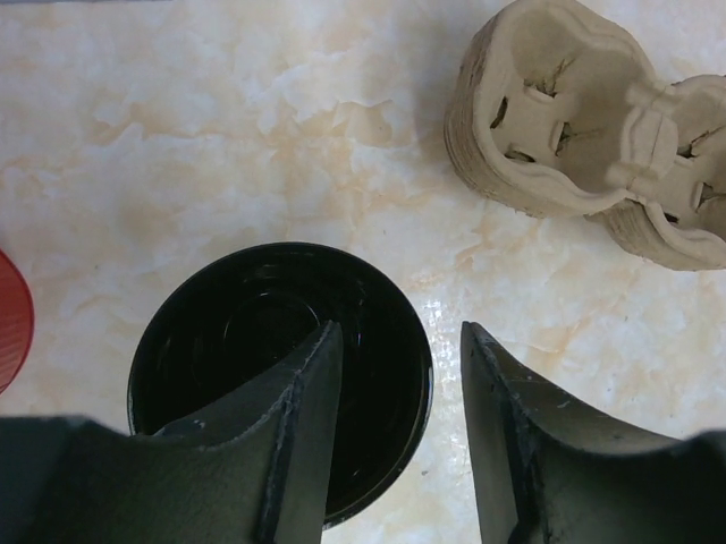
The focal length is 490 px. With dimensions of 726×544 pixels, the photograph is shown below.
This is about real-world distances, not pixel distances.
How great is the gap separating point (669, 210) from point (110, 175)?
0.333 metres

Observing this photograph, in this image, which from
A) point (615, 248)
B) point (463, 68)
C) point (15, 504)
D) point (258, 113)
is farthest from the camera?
point (615, 248)

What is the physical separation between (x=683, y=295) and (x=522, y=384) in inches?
13.76

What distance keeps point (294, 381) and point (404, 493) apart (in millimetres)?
248

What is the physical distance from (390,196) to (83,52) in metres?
0.180

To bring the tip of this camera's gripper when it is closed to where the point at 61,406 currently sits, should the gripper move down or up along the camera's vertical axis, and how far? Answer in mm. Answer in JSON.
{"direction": "down", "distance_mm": 50}

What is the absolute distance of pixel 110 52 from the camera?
266 millimetres

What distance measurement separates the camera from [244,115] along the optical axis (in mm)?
283

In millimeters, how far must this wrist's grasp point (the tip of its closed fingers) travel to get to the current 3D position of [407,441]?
33

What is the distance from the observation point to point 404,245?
0.308 meters

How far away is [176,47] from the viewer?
0.274 m

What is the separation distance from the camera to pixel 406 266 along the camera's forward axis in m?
0.308

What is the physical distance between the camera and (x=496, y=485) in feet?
0.284

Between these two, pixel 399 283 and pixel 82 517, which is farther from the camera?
pixel 399 283

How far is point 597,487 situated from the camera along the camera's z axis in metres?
0.046

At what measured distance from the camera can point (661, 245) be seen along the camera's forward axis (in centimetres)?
26.7

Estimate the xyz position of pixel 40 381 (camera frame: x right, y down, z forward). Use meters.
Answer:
(-0.164, 0.056, 0.262)

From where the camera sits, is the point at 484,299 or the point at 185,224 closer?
the point at 185,224

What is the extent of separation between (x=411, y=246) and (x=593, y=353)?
16.1 cm

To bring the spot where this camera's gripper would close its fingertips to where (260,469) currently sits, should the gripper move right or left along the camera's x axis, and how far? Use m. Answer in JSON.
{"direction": "left", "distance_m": 0.025}

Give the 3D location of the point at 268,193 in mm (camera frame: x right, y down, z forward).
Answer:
(-54, -45, 287)

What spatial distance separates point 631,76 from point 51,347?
34.4 cm

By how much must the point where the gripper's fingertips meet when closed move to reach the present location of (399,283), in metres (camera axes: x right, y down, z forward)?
(0.012, -0.012, 0.159)

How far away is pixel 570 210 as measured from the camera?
0.254 metres

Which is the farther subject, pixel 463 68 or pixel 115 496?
pixel 463 68

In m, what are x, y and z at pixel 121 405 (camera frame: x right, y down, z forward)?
(-0.128, 0.071, 0.272)

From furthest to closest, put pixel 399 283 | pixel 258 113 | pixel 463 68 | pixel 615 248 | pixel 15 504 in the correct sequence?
pixel 615 248
pixel 399 283
pixel 258 113
pixel 463 68
pixel 15 504
